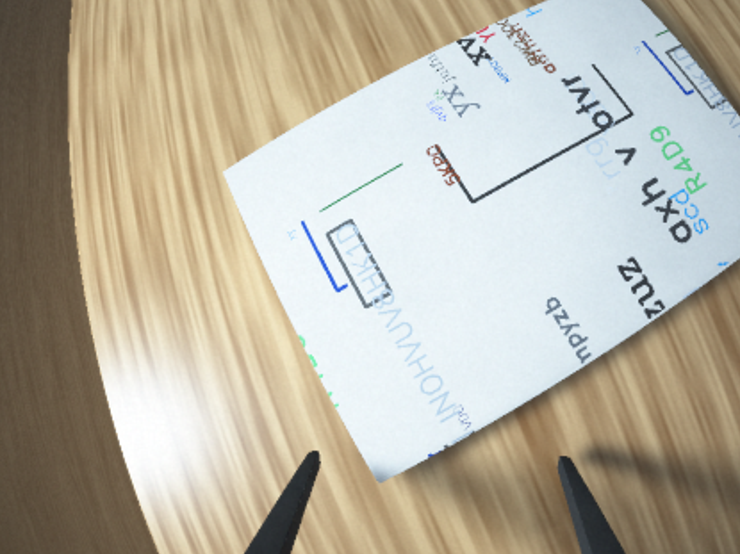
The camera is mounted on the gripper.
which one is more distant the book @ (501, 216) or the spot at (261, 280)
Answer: Farther: the spot at (261, 280)
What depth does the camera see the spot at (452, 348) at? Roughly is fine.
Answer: Somewhere near 0.15 m.
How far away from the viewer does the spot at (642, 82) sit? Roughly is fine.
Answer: It's 0.15 m away.
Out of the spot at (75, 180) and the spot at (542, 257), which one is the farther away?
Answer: I think the spot at (75, 180).
